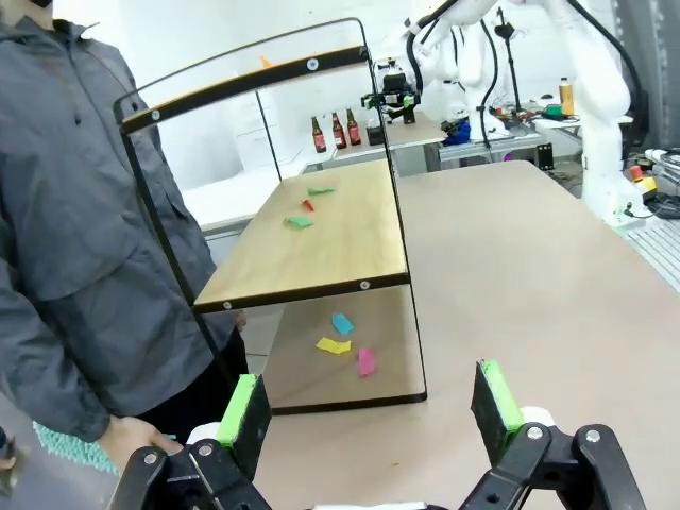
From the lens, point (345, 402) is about 15.8in away.
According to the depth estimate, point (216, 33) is 94.7in from the camera.
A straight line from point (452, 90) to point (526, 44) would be 41.0in long.
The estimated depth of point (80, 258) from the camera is 16.4in.
